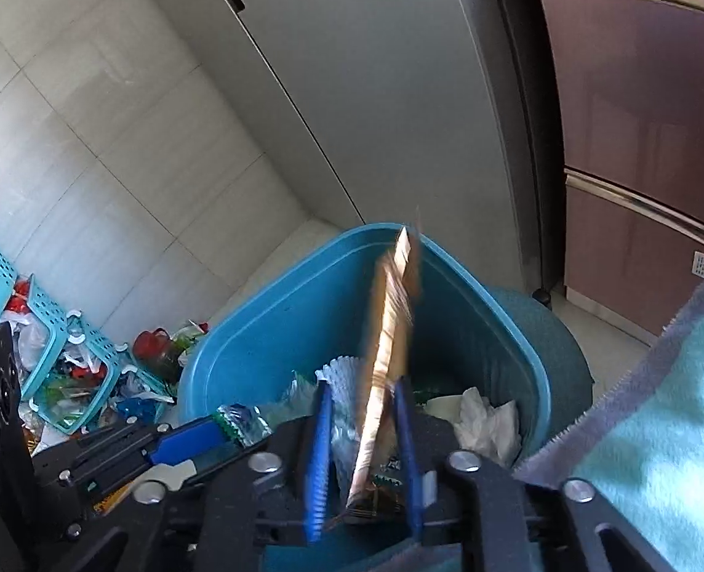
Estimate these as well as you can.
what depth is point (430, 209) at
29.4 inches
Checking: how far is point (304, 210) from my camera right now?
56.3 inches
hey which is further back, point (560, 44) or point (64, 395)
point (64, 395)
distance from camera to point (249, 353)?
10.7 inches
